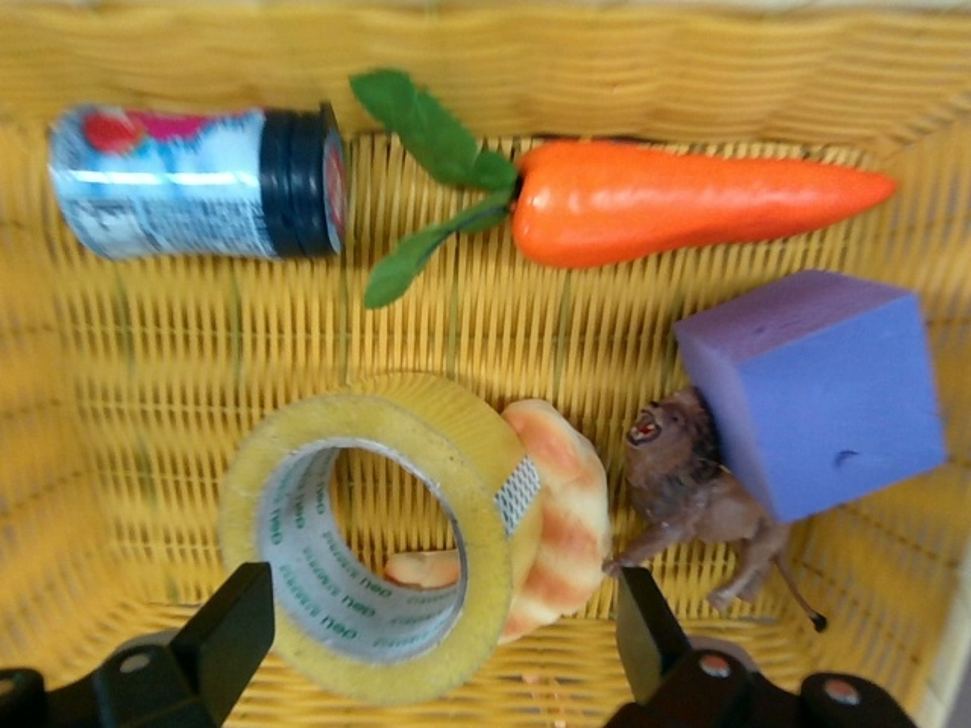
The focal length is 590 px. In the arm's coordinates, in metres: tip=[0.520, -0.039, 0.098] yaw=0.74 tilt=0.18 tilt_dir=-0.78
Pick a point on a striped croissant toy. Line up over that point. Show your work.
Striped croissant toy: at (565, 508)
Spot straight below the gripper: (453, 529)
Gap right in the image ≈ 0.042 m
Gap up in the image ≈ -0.017 m, after correcting for the viewing angle (in raw pixels, the point is above the landing spot)
Image right, in the arm's axes = (cos(yaw), sin(yaw)) = (cos(0.74), sin(0.74)) = (0.738, 0.674)
Image up, in the arm's axes = (-sin(yaw), cos(yaw)) = (-0.674, 0.738)
Move = gap right × image right + gap up × image up = 0.042 × (0.738, 0.674) + (-0.017) × (-0.674, 0.738) = (0.042, 0.016) m
Target = tip + move = (0.520, -0.039) + (0.042, 0.016) = (0.562, -0.023) m
Length of the move = √(0.042² + 0.016²) = 0.045 m
Lined up to begin with (within 0.02 m)? 0.045 ≥ 0.02, so no
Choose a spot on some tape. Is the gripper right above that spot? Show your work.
Tape: at (381, 531)
Spot straight below the gripper: (453, 529)
Gap right in the image ≈ -0.037 m
Gap up in the image ≈ -0.048 m
Image right, in the arm's axes = (cos(yaw), sin(yaw)) = (cos(0.74), sin(0.74)) = (0.738, 0.674)
Image up, in the arm's axes = (-sin(yaw), cos(yaw)) = (-0.674, 0.738)
Move = gap right × image right + gap up × image up = -0.037 × (0.738, 0.674) + (-0.048) × (-0.674, 0.738) = (0.005, -0.060) m
Target = tip + move = (0.520, -0.039) + (0.005, -0.060) = (0.525, -0.099) m
Length of the move = √(0.005² + (-0.060)²) = 0.060 m
Lined up (within 0.02 m)? 0.060 ≥ 0.02, so no
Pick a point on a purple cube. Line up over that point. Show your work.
Purple cube: at (812, 387)
Spot straight below the gripper: (453, 529)
Gap right in the image ≈ 0.113 m
Gap up in the image ≈ 0.044 m
Image right, in the arm's axes = (cos(yaw), sin(yaw)) = (cos(0.74), sin(0.74)) = (0.738, 0.674)
Image up, in the arm's axes = (-sin(yaw), cos(yaw)) = (-0.674, 0.738)
Move = gap right × image right + gap up × image up = 0.113 × (0.738, 0.674) + 0.044 × (-0.674, 0.738) = (0.054, 0.109) m
Target = tip + move = (0.520, -0.039) + (0.054, 0.109) = (0.574, 0.070) m
Length of the move = √(0.054² + 0.109²) = 0.122 m
Lined up to begin with (within 0.02 m)? 0.122 ≥ 0.02, so no
